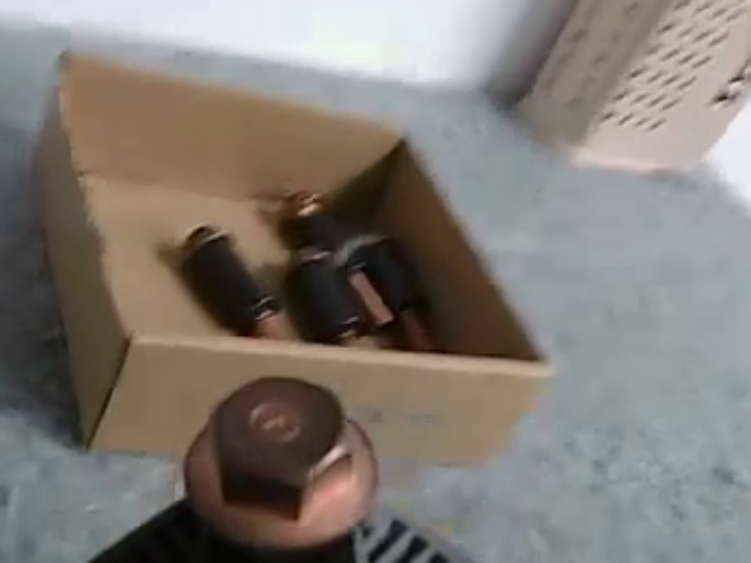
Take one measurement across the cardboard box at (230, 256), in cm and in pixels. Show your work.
Physical size ≈ 16.4 cm
Edge pixels: (50, 252), (481, 263)
Size in pixels = √((481 - 50)² + (263 - 252)²) = 431 px
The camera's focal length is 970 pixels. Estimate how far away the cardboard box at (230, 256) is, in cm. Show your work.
Distance = focal length · physical size / size in pixels = 970 · 16.4 / 431 = 36.9 cm
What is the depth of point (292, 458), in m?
0.095
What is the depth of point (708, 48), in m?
0.621
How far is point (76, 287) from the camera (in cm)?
31.2
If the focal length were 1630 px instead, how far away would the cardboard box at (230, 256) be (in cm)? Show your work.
Distance = focal length · physical size / size in pixels = 1630 · 16.4 / 431 = 62.0 cm
